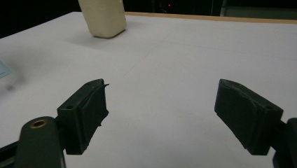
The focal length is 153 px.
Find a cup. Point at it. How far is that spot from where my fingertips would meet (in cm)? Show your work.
Where the fingertips would meet: at (160, 95), depth ≈ 11.2 cm
Cup: at (102, 17), depth ≈ 33.8 cm
Ahead = object depth - fingertip depth = 33.8 - 11.2 = 22.6 cm
Right of the fingertips ≈ -11.0 cm
Down from the fingertips ≈ -15.9 cm
Total distance = sqrt(ahead^2 + right^2 + down^2) = sqrt(22.6^2 + (-11.0)^2 + (-15.9)^2) = 29.7 cm
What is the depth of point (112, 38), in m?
0.377
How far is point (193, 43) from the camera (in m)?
0.305
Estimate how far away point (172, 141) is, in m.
0.153
